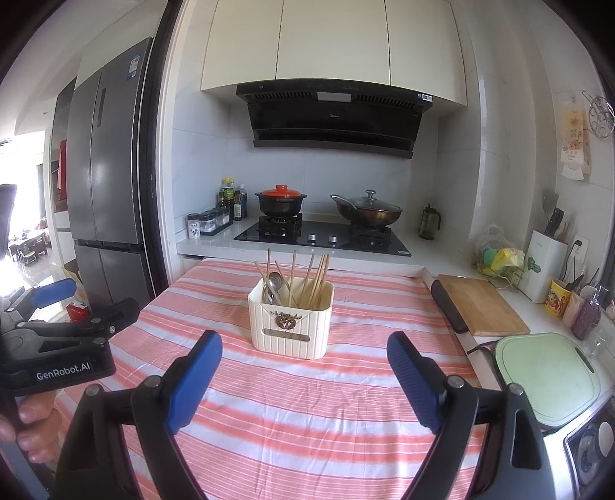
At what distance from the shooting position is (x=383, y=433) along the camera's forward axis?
29.8 centimetres

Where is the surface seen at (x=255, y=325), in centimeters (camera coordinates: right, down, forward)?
(-9.8, 12.0, 45.8)

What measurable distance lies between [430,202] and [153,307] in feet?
4.75

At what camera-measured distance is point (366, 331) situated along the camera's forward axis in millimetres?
547

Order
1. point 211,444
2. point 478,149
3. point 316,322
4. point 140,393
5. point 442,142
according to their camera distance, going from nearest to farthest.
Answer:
point 140,393
point 211,444
point 316,322
point 478,149
point 442,142

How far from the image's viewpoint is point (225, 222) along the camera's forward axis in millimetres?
1188

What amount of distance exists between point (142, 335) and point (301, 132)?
3.821 ft

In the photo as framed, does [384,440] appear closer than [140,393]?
No

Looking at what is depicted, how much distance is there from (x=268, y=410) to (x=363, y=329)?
0.31 m

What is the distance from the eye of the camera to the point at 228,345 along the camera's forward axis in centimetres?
48.3

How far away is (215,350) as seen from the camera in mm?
113

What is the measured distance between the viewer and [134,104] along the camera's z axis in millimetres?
641

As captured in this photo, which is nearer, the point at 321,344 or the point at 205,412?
the point at 205,412

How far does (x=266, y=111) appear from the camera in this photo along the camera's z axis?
1012 mm

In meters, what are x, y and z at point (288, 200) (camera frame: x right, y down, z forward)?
(-0.070, -0.300, 1.051)

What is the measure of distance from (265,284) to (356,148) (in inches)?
38.80

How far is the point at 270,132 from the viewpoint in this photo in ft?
3.70

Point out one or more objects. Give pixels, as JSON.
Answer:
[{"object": "green board", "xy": [545, 377]}]
